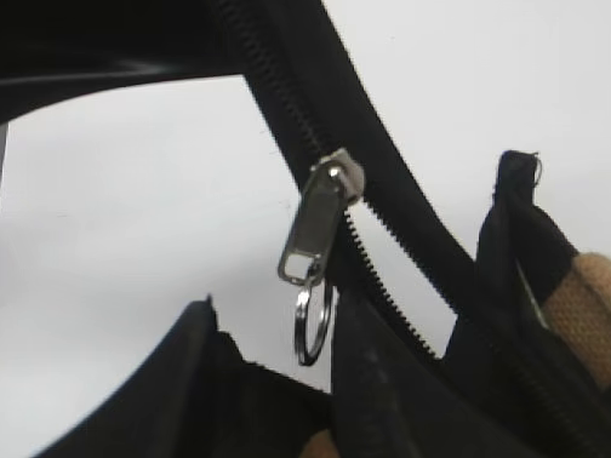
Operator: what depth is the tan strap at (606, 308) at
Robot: 14.1 cm
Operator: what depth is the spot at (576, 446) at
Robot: 12.3 cm
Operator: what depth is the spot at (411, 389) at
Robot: 8.6 cm
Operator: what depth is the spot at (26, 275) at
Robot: 40.0 cm
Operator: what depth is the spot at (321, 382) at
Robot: 31.9 cm
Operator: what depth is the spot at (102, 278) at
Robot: 38.8 cm
